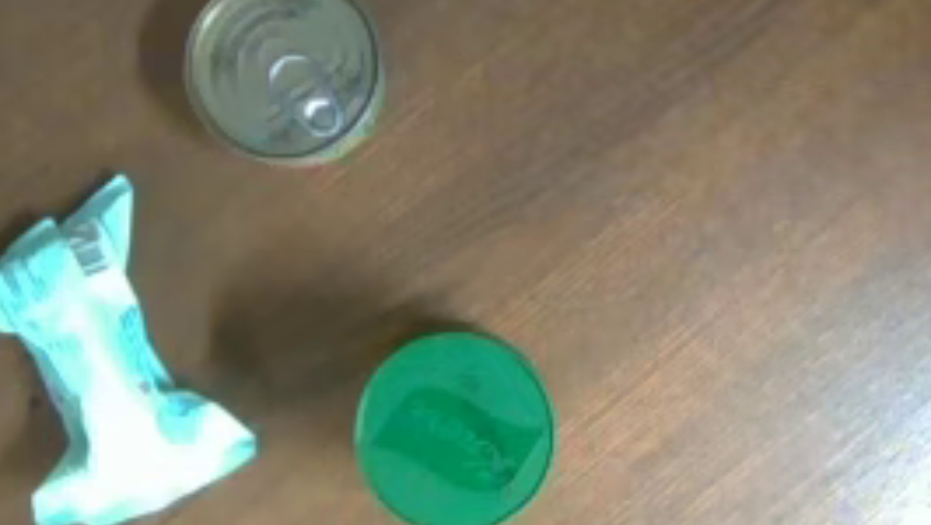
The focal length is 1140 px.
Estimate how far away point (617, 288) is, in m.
0.460
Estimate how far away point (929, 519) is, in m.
0.448
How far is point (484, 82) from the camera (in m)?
0.471
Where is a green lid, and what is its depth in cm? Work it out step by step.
Pixel: (456, 411)
Edge pixels: (410, 343), (499, 521)
Span in the image = √((499 - 410)² + (521 - 343)²) = 199 px
Actual span ≈ 6.4 cm
Depth = focal length · actual span / span in the image = 1140 · 6.4 / 199 = 36.7 cm
